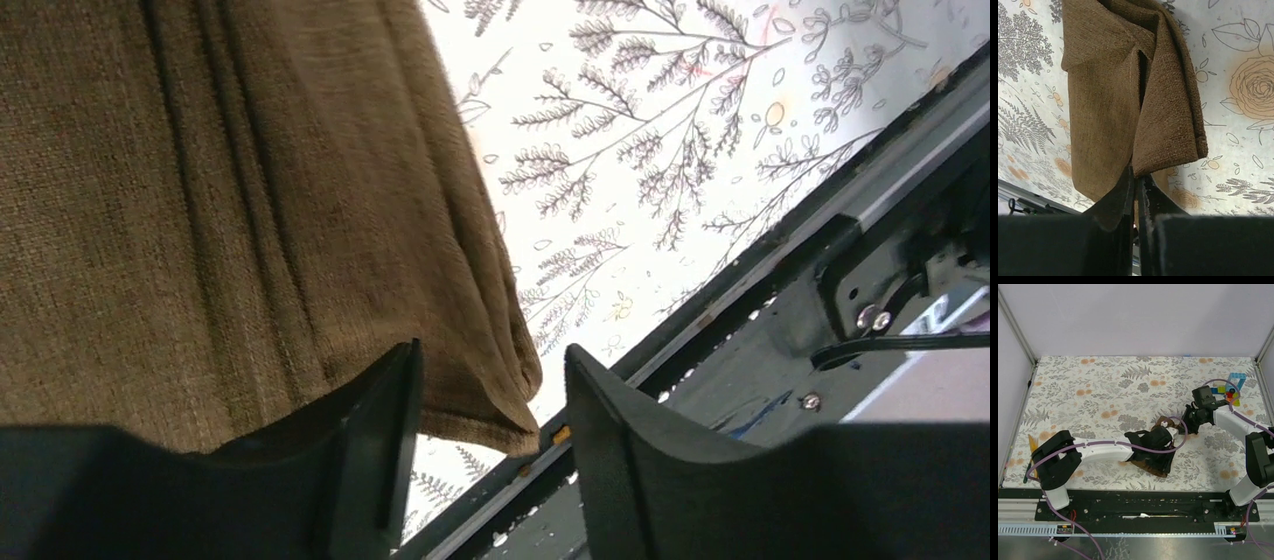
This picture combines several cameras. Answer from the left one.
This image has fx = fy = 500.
<question>Would you say the napkin seen at 210,234 is less than 0.2 m from the gripper's fingertips?</question>
<answer>Yep.</answer>
